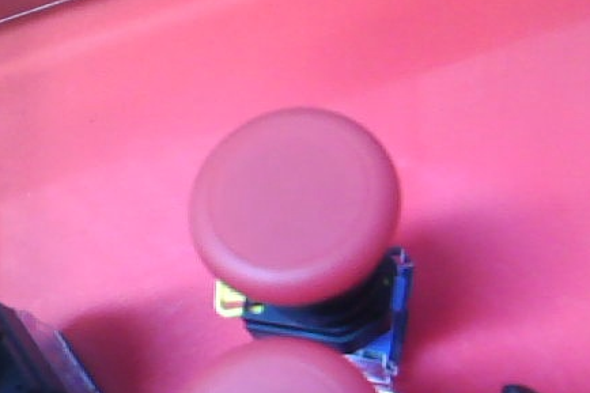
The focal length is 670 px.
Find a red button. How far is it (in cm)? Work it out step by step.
Pixel: (294, 201)
Opposite edges: (191, 206), (398, 206)
Apparent size = 398 - 191 = 207 px
Real size: about 3.7 cm
Depth = focal length * real size / apparent size = 670 * 3.7 / 207 = 12.0 cm
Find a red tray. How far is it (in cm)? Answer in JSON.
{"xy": [548, 93], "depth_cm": 20.3}
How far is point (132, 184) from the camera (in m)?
0.219
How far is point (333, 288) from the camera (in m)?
0.114
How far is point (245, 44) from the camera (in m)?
0.231
